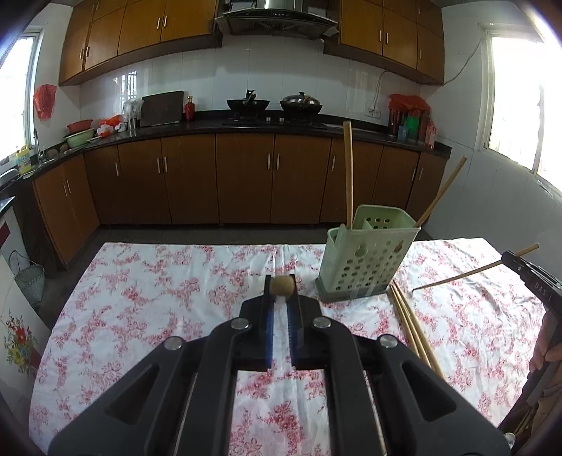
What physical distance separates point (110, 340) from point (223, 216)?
4.443 ft

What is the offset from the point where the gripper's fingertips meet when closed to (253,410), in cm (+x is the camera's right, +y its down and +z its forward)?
(-3.0, 16.8, 4.6)

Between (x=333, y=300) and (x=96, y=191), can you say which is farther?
(x=96, y=191)

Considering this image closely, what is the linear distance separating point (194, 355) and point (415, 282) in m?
0.439

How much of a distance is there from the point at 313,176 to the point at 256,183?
39.5 centimetres

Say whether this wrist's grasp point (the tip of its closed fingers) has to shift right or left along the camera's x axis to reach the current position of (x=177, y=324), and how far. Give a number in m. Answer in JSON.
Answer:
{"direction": "left", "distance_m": 0.146}

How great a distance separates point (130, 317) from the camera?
25.2 cm

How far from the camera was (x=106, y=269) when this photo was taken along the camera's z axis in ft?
1.065

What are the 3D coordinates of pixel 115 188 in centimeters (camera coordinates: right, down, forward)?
(-125.7, -31.0, 128.3)

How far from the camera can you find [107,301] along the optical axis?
263 mm

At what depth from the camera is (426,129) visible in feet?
4.858

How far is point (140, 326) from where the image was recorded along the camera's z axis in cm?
24.7

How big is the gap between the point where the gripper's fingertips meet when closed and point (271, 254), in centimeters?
29.1

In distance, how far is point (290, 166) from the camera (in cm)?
139.0

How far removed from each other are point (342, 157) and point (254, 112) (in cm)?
69.9

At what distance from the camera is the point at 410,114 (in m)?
1.539

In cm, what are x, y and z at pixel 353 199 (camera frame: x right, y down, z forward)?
(56.6, -22.3, 157.2)

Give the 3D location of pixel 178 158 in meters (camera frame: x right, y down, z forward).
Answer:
(-0.669, -0.466, 1.260)

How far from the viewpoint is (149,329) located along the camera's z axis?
246 mm

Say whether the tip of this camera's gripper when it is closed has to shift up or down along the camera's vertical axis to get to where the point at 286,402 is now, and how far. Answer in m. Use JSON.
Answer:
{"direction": "down", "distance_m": 0.165}

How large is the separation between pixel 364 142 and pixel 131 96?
2.086 m

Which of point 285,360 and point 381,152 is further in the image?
point 381,152

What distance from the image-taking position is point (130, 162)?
3.964ft

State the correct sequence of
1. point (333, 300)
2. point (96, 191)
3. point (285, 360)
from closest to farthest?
point (285, 360) → point (333, 300) → point (96, 191)

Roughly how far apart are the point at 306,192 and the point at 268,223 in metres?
0.367

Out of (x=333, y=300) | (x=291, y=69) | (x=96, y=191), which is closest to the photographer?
(x=333, y=300)

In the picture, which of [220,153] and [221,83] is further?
[221,83]
